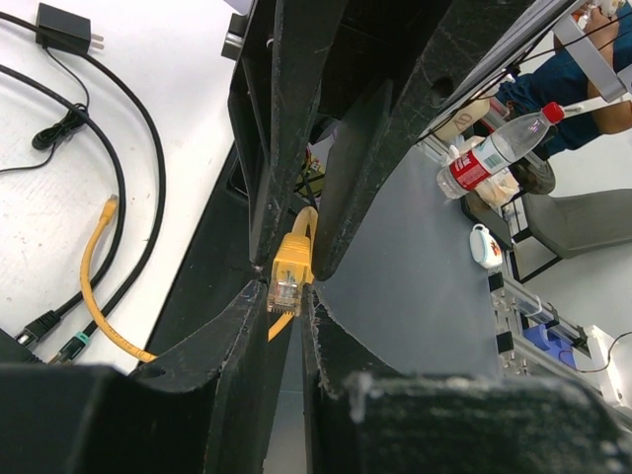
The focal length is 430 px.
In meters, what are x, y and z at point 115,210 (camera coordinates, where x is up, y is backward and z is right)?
(0.025, -0.393, -0.189)

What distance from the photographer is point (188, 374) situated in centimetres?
7.0

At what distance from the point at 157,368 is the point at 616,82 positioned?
814mm

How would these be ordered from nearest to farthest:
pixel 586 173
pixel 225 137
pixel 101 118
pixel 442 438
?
pixel 442 438
pixel 101 118
pixel 225 137
pixel 586 173

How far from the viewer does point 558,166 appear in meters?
2.618

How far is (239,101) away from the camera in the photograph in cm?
18.0

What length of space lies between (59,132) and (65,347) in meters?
0.199

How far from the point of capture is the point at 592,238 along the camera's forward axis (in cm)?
223.6

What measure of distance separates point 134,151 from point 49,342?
0.211 metres

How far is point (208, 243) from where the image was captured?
0.443m

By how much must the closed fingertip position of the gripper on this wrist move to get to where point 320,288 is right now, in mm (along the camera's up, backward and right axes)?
(-43, -357, 16)

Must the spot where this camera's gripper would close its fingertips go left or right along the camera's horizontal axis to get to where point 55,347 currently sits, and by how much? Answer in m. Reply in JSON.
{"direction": "left", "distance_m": 0.186}

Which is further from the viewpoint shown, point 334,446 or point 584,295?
point 584,295

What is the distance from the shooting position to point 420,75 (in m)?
0.135

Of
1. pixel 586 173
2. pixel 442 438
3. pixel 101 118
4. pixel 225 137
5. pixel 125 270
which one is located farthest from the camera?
pixel 586 173

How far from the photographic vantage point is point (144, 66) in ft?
1.649

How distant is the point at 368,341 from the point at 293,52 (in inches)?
17.29

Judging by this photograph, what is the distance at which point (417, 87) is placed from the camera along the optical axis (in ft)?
0.451

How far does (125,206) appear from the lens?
0.403 meters

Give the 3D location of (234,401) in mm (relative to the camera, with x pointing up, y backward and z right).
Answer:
(-30, -77, -15)

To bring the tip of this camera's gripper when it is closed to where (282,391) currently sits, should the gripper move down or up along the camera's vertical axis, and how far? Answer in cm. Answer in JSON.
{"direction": "down", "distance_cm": 13.2}

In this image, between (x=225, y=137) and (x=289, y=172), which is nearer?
(x=289, y=172)

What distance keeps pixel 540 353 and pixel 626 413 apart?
227 millimetres

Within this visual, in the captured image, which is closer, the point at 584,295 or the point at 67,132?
the point at 67,132

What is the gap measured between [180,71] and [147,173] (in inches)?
6.85

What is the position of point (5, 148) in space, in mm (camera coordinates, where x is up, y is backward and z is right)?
(77, -357, -269)

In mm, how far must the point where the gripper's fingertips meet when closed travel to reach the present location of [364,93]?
80
